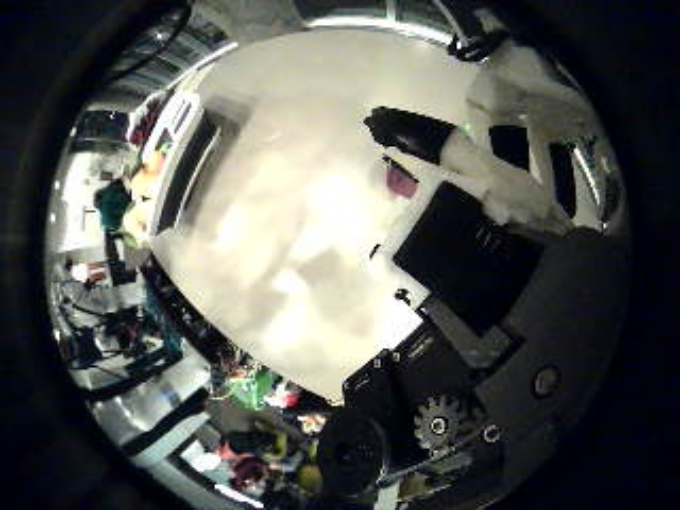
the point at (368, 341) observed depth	26.1 centimetres
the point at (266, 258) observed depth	28.6 centimetres
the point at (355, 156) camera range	23.5 centimetres
